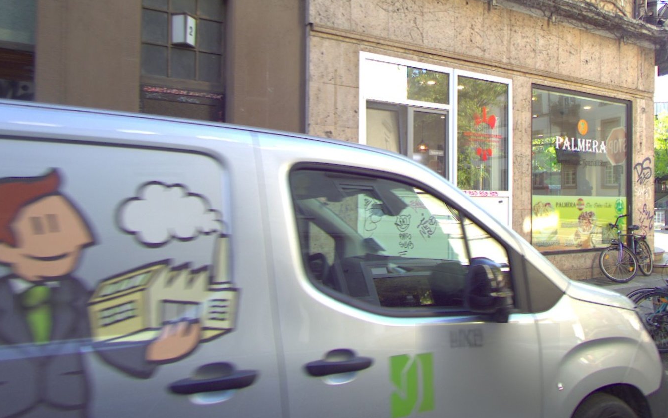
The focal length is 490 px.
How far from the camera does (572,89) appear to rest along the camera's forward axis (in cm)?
845

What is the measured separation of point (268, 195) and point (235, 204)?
0.51 feet

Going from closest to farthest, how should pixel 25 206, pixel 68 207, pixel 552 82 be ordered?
pixel 25 206 → pixel 68 207 → pixel 552 82

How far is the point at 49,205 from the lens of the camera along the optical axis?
1338mm

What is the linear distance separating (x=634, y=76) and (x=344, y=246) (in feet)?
28.7

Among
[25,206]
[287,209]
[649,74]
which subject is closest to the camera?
[25,206]

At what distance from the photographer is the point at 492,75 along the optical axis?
24.7 feet

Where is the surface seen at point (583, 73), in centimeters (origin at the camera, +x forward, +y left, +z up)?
(850, -447, 233)

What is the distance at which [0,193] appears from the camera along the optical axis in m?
1.21

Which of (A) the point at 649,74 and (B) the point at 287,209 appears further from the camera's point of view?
(A) the point at 649,74

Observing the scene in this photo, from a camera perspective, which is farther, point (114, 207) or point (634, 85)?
point (634, 85)

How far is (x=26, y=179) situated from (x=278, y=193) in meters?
0.69

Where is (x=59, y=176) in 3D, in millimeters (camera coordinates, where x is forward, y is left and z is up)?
(1149, 623, 72)

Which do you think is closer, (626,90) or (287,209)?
(287,209)

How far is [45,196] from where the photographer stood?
1238 mm

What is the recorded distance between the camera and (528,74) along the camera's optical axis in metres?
7.93

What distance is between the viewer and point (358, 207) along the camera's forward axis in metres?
1.67

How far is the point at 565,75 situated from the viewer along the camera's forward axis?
8265 millimetres

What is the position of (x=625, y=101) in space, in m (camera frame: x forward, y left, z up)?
(9.19, -5.68, 2.02)

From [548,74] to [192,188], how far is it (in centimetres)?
807

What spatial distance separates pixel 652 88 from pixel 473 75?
16.9ft

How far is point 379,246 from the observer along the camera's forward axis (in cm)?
342

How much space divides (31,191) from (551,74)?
8.49 metres
